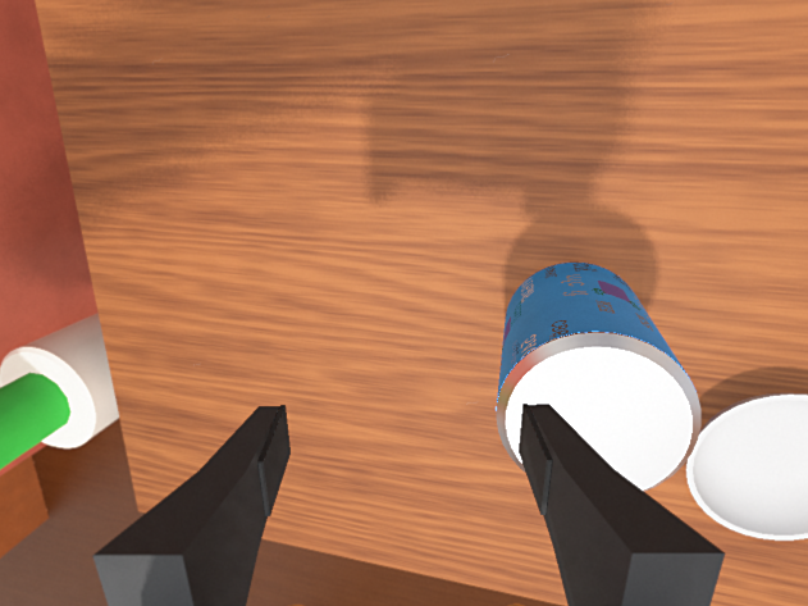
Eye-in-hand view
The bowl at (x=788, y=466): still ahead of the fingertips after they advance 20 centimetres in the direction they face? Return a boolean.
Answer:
False
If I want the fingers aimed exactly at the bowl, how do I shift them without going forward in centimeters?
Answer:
22.0 centimetres to the right, then 10.0 centimetres down
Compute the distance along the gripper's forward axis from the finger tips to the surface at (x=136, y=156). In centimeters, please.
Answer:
20.8 centimetres
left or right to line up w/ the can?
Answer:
Right
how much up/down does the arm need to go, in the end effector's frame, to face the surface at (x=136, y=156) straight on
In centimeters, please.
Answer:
6.2 centimetres up
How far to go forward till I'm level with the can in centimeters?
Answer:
3.7 centimetres
